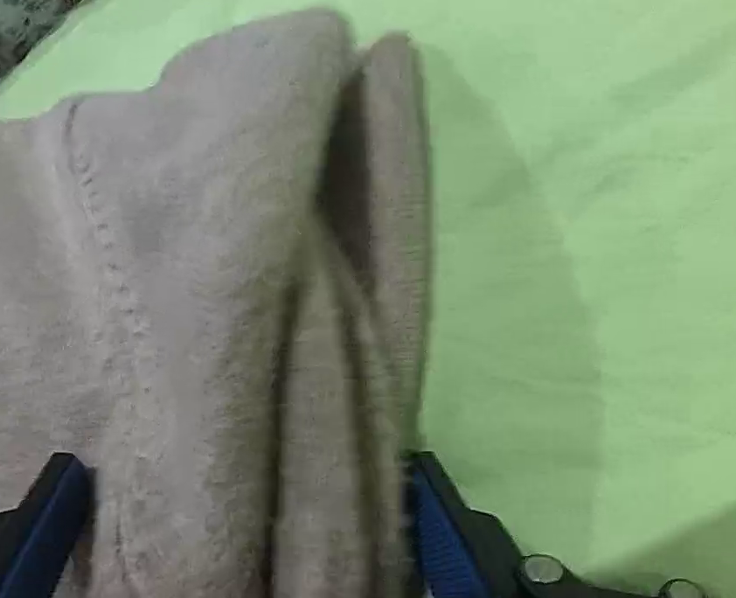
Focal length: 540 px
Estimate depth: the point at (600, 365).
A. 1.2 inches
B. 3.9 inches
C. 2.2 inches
B
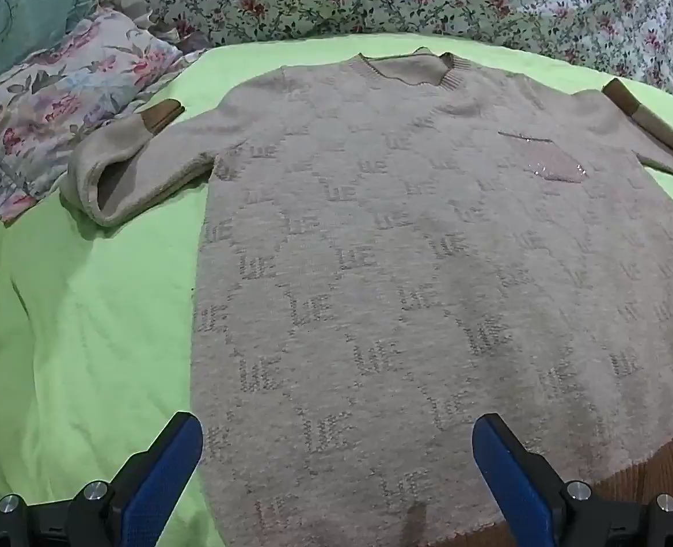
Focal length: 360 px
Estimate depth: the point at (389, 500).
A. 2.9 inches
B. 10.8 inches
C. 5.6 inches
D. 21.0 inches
C
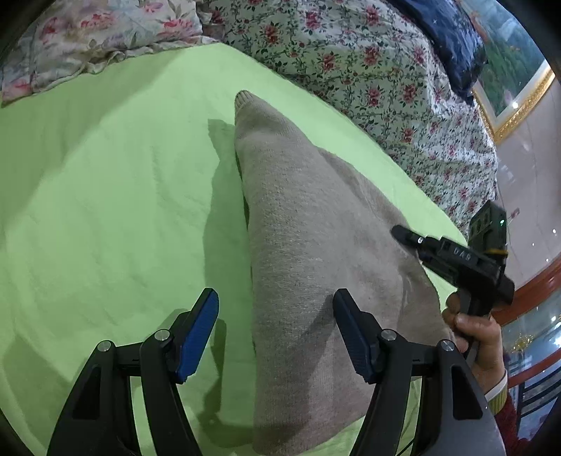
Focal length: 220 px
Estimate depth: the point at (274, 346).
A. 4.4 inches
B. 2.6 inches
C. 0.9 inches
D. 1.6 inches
A
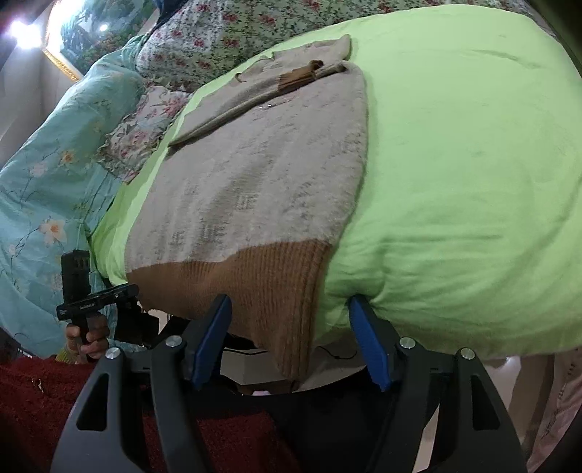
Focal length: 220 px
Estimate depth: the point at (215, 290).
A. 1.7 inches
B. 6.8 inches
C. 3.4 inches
B
